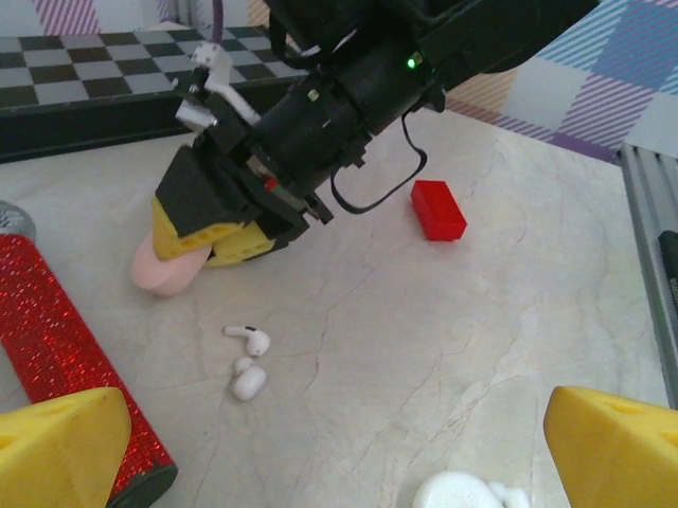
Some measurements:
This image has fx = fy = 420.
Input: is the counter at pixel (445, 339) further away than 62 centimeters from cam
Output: No.
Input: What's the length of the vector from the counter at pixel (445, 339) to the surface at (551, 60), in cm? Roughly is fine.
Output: Just about 47 centimeters.
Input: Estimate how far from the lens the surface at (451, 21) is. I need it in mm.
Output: I'd estimate 197 millimeters.
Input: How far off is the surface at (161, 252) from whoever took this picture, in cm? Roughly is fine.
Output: About 27 centimeters.
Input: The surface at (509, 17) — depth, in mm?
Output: 192 millimeters from the camera.
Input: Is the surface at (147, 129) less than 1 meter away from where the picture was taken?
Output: Yes.
